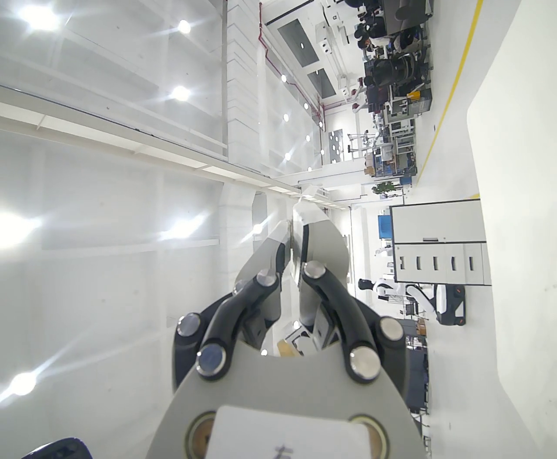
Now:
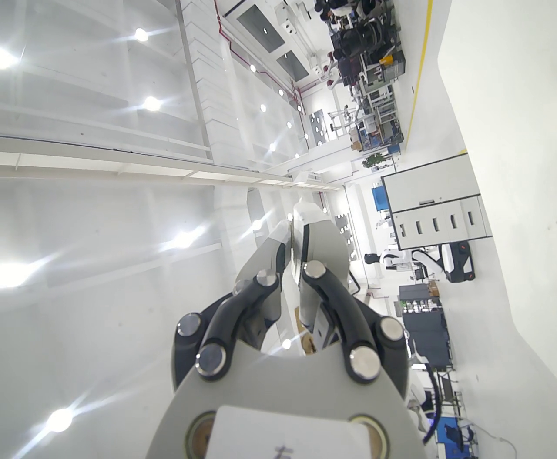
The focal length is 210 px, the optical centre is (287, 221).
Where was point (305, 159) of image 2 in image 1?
[317, 174]
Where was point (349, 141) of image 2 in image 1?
[363, 165]
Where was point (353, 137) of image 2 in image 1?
[367, 162]
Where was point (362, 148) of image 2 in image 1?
[374, 174]
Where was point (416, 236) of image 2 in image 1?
[414, 271]
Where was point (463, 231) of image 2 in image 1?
[462, 274]
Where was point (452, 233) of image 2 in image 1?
[450, 275]
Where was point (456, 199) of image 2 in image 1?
[460, 242]
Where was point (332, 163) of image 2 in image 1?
[343, 183]
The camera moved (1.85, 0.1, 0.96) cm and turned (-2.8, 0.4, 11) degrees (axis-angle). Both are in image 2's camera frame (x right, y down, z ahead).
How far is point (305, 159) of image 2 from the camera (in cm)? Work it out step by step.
Same point in image 1: (317, 174)
Lens distortion: small
Corrected for the turn = (317, 174) rotated by (2.8, -0.4, -11) degrees = (305, 158)
Parallax in y = 158 − 159 = -1 px, too small to triangulate
Depth by eye ≈ 638.0 cm
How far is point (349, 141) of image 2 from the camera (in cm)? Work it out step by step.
Same point in image 1: (363, 165)
Lens distortion: small
Corrected for the turn = (363, 165) rotated by (2.8, -0.4, -11) degrees = (349, 140)
Parallax in y = 140 − 141 = -1 px, too small to triangulate
Depth by eye ≈ 594.4 cm
